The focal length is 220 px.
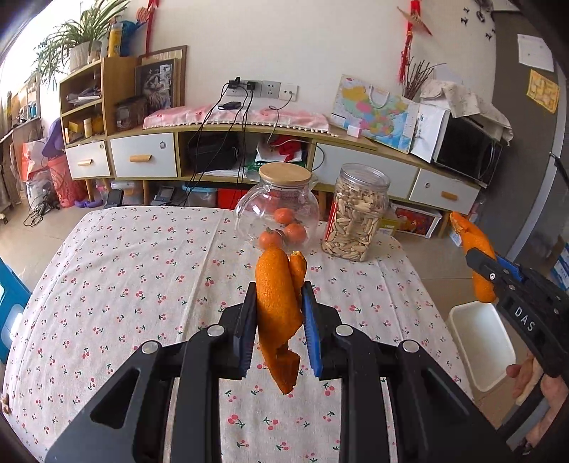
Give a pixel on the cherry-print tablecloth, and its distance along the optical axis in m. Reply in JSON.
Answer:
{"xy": [143, 278], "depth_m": 0.289}

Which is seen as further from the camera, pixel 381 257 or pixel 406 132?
pixel 406 132

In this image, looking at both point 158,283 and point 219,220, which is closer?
point 158,283

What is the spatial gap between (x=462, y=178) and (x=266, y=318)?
122.0 cm

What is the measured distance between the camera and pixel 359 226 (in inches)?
13.65

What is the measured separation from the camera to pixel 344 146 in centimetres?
77.1

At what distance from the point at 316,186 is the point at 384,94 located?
1.955ft

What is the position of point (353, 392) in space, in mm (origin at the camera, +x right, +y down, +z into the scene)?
(21, 44, 48)

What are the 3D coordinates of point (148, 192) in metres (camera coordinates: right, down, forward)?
(-0.645, -0.212, 0.925)

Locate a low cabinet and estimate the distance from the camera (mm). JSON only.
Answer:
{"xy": [249, 156], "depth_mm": 920}

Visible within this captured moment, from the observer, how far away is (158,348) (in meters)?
0.062

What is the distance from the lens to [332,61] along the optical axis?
768 mm

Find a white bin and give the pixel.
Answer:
(480, 342)

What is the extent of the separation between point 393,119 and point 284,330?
3.599ft

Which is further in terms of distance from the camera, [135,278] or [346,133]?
[346,133]

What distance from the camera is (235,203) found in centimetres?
98.3

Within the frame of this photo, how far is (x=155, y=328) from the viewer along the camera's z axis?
232 millimetres

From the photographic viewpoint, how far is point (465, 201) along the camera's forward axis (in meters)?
0.859

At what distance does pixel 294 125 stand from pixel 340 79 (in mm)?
404

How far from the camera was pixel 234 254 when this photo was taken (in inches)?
14.13

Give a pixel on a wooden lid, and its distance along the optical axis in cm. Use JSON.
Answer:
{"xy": [285, 174], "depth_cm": 33.3}
